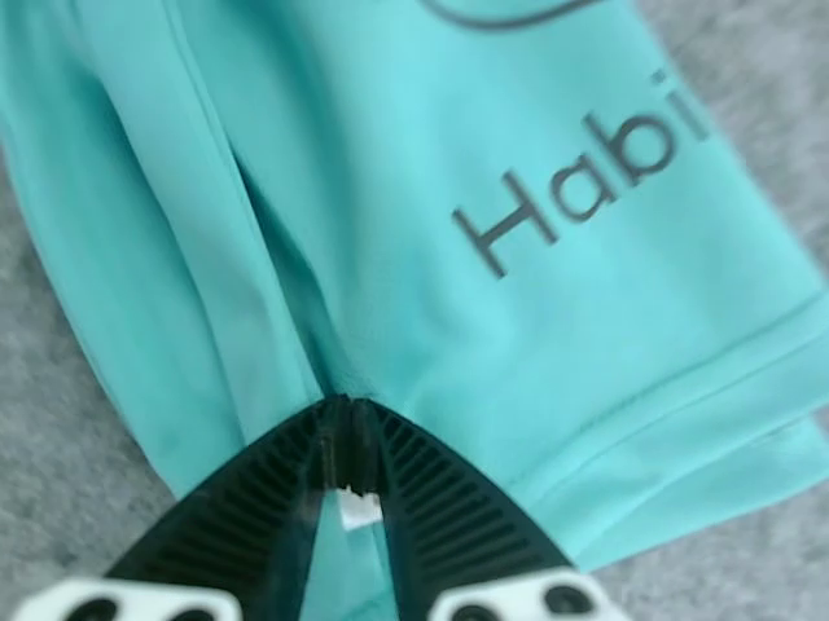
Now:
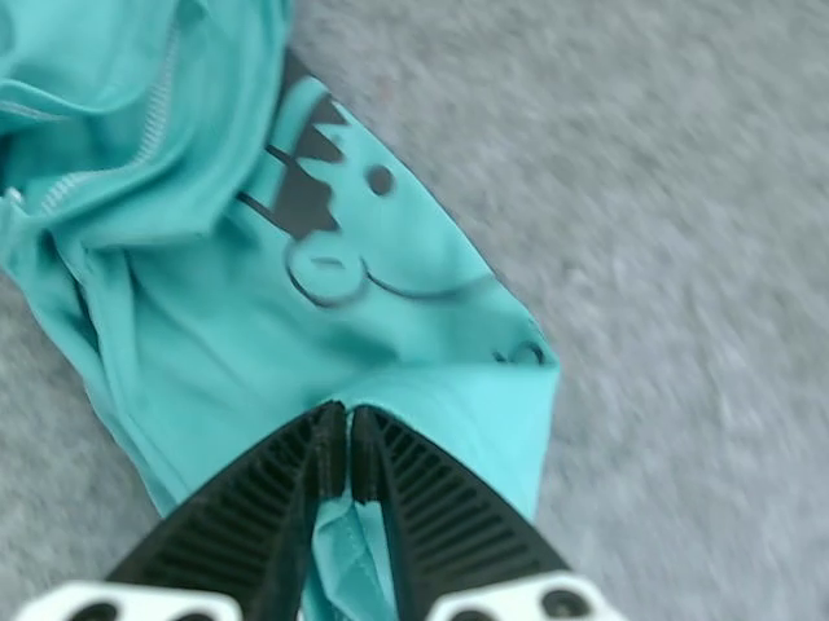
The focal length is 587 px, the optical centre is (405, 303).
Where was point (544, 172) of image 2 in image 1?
out of view
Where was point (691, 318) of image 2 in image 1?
out of view
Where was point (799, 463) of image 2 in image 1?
out of view
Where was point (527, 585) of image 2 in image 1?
on the gripper
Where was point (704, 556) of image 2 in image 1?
out of view
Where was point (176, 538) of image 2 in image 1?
on the gripper
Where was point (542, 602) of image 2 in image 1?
on the gripper
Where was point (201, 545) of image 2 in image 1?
on the gripper
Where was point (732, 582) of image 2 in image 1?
out of view
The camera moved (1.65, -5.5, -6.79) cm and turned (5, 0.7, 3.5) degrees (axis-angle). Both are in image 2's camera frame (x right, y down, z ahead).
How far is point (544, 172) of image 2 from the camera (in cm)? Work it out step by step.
Match in image 1: out of view, so can't triangulate
Depth by eye: about 21.0 cm
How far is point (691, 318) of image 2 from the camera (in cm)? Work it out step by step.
Match in image 1: out of view, so can't triangulate
Depth by eye: about 20.6 cm
